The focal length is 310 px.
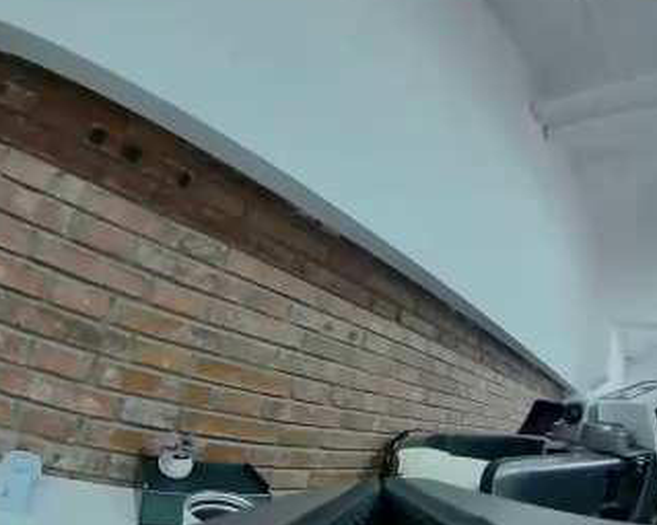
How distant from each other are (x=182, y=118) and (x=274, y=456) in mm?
730

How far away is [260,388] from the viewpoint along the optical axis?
0.663 m

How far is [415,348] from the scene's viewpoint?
0.969m

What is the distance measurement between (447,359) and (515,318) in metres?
0.381

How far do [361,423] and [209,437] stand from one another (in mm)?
433

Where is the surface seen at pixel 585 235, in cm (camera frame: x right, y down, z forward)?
(213.3, -32.6, 213.3)

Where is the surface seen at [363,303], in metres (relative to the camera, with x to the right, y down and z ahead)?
(0.097, 0.114, 0.861)

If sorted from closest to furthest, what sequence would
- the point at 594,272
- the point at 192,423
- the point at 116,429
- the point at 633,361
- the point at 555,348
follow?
1. the point at 116,429
2. the point at 192,423
3. the point at 555,348
4. the point at 594,272
5. the point at 633,361

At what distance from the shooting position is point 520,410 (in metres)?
1.465

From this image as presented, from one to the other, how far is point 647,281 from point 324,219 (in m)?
3.065

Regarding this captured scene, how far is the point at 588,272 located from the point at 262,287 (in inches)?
106.33

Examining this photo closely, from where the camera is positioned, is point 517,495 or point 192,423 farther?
point 192,423

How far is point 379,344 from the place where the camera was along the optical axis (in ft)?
2.893

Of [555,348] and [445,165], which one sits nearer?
[445,165]

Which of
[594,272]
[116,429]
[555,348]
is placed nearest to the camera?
[116,429]

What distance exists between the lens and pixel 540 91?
5.382 feet

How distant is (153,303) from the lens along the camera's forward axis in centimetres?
57.0

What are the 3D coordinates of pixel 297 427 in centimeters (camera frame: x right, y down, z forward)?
(-8.6, 40.0, 69.6)

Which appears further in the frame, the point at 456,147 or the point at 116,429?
the point at 456,147

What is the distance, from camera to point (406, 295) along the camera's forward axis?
965 mm

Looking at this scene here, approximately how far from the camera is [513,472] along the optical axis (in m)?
0.104

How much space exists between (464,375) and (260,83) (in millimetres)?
1189

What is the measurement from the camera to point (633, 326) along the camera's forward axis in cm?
189.2
